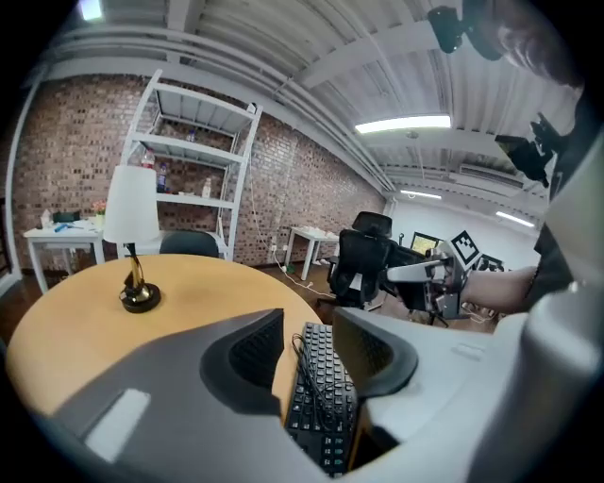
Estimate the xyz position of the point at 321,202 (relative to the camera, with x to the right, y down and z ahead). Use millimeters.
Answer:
(301, -750, 2777)

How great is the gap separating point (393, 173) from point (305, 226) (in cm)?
306.0

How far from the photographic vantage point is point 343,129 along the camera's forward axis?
1919mm

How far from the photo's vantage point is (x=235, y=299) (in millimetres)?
450

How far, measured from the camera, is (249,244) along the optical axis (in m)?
2.044

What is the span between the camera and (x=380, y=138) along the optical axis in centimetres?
215.4

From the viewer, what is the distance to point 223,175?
59.73 inches

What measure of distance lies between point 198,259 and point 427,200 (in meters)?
5.447

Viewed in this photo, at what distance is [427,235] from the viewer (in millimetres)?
4043

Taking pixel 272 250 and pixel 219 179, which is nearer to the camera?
pixel 219 179

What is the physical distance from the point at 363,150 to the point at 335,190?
1000 mm

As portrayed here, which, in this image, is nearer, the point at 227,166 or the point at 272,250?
the point at 227,166

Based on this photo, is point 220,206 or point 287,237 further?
point 287,237

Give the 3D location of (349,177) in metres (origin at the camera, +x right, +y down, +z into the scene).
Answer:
(1.039, -1.488, 3.168)

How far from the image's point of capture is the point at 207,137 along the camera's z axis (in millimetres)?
1234

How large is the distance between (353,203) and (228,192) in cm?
295.0

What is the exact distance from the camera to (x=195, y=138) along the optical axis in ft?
3.799

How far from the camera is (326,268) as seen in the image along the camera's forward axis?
2.961 metres

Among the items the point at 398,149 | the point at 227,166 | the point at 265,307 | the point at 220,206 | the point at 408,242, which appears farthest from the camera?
the point at 408,242

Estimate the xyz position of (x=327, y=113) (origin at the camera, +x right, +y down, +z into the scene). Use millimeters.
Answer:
(295, -1803, 1620)

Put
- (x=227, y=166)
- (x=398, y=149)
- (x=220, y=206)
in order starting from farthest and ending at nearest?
(x=398, y=149) > (x=227, y=166) > (x=220, y=206)

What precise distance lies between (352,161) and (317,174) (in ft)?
3.969

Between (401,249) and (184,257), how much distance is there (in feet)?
6.031
